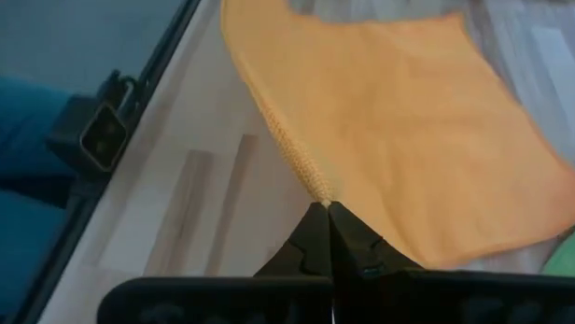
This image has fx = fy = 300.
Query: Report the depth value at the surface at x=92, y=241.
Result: 8.9 in
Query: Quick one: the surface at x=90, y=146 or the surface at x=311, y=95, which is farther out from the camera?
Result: the surface at x=311, y=95
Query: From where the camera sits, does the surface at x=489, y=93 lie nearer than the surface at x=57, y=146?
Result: nope
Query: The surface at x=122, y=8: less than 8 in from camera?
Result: nope
